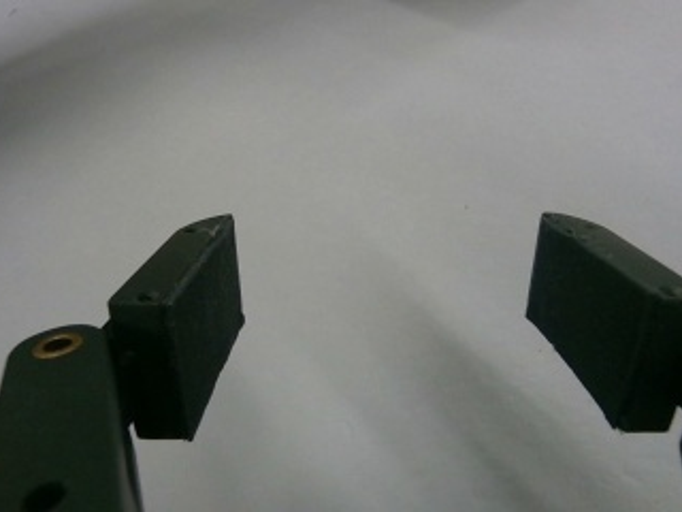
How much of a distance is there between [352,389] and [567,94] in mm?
150

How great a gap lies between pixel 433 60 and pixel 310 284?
0.131 m

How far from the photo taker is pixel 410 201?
6.98 inches

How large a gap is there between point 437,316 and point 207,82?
18.4 cm

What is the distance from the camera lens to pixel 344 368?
14.5 cm

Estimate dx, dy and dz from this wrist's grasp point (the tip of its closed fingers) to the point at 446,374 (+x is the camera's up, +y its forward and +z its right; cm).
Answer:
(-2.9, 2.5, 2.0)

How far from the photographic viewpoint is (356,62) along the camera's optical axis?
0.232 metres

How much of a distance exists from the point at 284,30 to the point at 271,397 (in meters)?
0.208

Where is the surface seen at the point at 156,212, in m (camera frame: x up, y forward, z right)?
(0.019, 0.203, -0.080)

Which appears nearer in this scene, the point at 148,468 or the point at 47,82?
the point at 148,468

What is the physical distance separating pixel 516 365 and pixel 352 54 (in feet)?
0.580

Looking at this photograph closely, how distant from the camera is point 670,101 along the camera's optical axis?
17.7 centimetres

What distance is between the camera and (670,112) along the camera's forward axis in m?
0.175

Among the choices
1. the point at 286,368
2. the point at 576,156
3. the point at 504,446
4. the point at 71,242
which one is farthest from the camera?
the point at 71,242

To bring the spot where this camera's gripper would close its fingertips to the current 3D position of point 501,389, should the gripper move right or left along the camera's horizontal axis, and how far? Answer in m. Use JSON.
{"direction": "right", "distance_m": 0.034}

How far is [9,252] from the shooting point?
0.209m

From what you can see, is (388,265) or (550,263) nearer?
(550,263)

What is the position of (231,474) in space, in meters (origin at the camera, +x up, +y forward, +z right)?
(-0.063, 0.135, -0.032)

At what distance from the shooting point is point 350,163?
195mm

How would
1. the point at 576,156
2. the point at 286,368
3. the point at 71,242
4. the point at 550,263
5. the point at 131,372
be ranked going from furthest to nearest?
the point at 71,242 > the point at 576,156 > the point at 286,368 > the point at 550,263 > the point at 131,372

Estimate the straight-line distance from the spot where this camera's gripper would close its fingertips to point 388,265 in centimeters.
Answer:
5.1

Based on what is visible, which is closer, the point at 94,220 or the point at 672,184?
the point at 672,184

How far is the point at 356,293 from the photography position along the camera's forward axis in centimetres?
16.0

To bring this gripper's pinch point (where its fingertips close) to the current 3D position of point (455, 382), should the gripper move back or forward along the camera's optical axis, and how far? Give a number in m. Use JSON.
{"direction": "forward", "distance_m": 0.023}

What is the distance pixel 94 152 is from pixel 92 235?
57mm

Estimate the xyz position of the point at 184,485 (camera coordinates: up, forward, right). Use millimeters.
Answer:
(-67, 136, -46)

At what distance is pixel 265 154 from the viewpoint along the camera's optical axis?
20.9 centimetres
